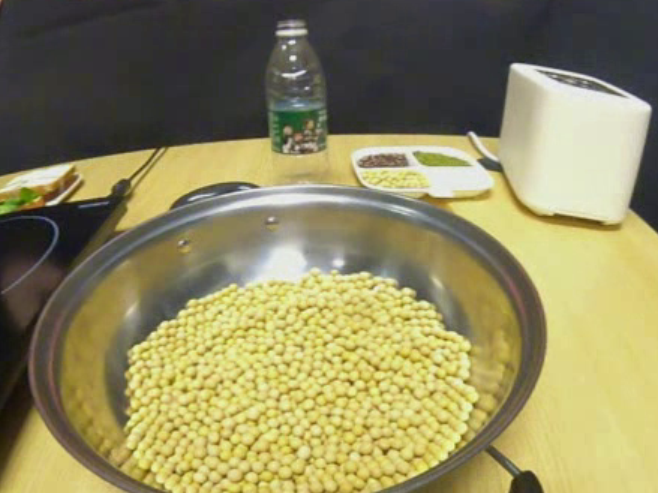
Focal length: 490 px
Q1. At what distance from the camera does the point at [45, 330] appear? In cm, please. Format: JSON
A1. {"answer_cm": 21.3}

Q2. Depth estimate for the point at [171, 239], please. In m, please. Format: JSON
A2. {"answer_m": 0.314}

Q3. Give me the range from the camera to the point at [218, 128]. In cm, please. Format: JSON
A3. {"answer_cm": 80.3}

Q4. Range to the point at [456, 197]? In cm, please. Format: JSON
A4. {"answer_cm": 51.6}

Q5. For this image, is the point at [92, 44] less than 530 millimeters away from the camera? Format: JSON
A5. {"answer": false}

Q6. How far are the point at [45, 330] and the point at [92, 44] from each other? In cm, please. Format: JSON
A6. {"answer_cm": 71.1}

